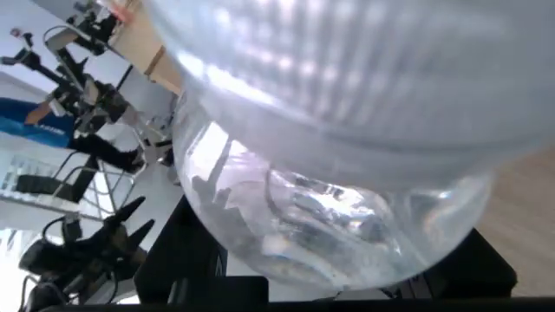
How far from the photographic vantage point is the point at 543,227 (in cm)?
35.5

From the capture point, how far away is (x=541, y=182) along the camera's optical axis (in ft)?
1.23

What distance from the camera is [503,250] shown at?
0.37m

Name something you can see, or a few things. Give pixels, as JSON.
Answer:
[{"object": "bottle", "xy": [348, 148]}]

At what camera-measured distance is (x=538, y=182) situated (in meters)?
0.38

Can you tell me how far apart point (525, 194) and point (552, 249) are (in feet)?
0.24

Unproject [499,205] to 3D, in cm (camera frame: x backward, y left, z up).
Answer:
(-39.3, -31.2, -7.0)

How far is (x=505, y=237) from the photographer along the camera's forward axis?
0.38 metres

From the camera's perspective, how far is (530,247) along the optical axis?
0.35m

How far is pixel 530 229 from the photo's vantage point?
36.2 centimetres

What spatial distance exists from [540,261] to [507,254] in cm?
3.1

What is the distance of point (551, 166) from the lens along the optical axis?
375 millimetres

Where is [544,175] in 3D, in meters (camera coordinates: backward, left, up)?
(-0.376, -0.358, -0.026)
